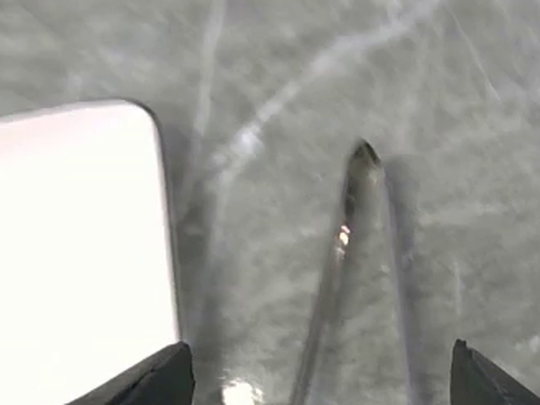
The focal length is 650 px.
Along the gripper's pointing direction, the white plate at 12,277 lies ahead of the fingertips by 12.3 centimetres.
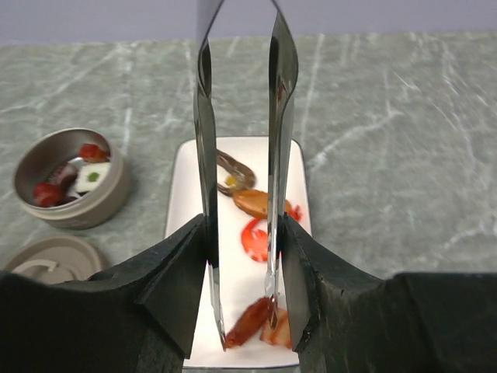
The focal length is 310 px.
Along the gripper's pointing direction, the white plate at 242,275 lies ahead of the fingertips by 4.9 centimetres.
